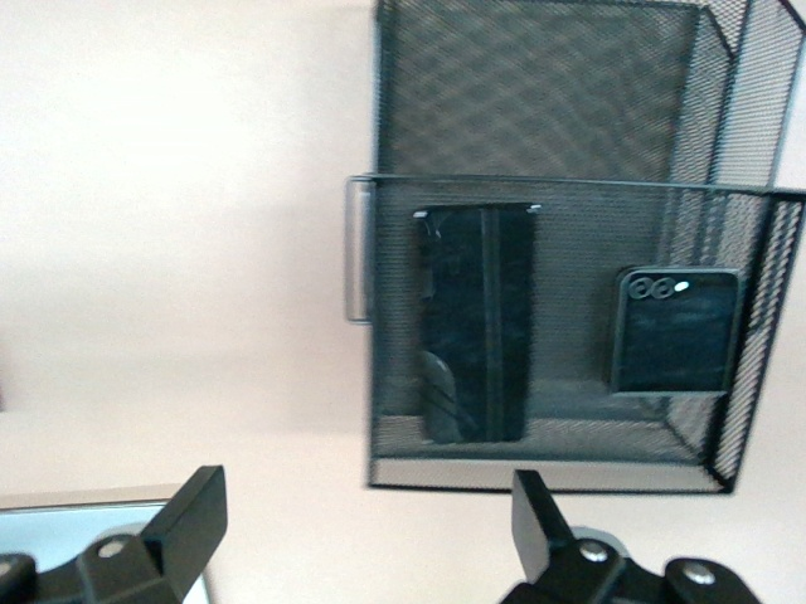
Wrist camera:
Were the long black slab phone at (472, 321) swapped with the small squarish black flip phone at (674, 330), would the long black slab phone at (472, 321) move toward the left side of the frame?
A) no
B) yes
A)
Making a two-panel strip of the long black slab phone at (472, 321) and the small squarish black flip phone at (674, 330) arranged as they are in the photo, which panel goes on the right, the long black slab phone at (472, 321) or the small squarish black flip phone at (674, 330)?
A) the long black slab phone
B) the small squarish black flip phone
B)
